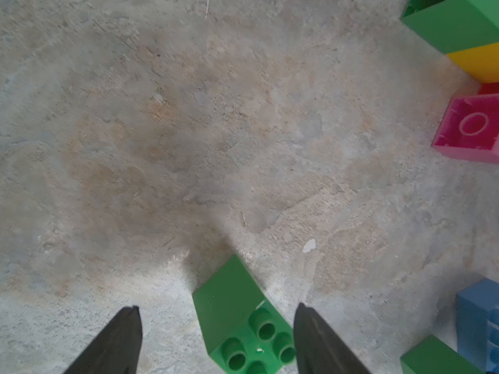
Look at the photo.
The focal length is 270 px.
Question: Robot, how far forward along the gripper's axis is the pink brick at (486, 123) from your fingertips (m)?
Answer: 0.074 m

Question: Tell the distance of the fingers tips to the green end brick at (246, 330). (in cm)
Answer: 1.8 cm

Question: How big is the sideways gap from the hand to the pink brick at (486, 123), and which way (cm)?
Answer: right: 14.4 cm

